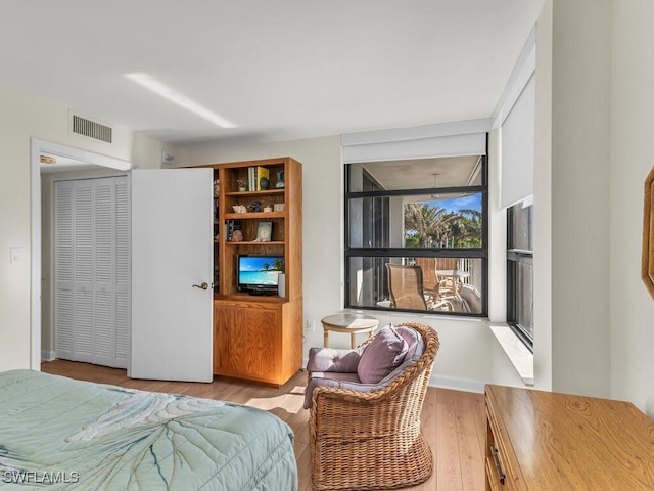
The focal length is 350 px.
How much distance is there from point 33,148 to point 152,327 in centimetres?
183

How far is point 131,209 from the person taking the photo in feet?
11.5

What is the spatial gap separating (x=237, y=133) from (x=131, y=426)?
290 centimetres

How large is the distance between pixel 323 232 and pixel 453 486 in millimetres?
2374

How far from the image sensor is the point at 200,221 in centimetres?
341

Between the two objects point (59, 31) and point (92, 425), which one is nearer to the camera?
point (92, 425)

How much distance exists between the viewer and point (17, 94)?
254 centimetres

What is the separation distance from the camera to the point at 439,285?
342cm

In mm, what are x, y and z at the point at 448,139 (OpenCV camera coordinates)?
(1133, -990, 3248)

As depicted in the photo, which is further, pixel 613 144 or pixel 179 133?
pixel 179 133

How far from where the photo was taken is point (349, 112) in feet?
9.75

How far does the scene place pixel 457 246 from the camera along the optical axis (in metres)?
3.33

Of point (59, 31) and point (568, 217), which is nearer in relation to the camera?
point (568, 217)

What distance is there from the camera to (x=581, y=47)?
148 centimetres

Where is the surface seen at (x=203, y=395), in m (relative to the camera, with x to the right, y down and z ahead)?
(-1.10, 1.34, 3.11)

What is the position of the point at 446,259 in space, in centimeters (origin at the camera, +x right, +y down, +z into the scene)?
(115, 13, 336)

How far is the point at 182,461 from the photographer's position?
108cm

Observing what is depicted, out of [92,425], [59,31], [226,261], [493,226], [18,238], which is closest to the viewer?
[92,425]

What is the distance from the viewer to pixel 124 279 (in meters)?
3.91

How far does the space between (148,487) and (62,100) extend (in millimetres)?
2985

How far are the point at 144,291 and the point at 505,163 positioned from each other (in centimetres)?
352

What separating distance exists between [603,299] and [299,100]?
233cm

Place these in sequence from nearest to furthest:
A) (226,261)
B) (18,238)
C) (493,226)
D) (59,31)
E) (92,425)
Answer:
(92,425), (59,31), (18,238), (493,226), (226,261)
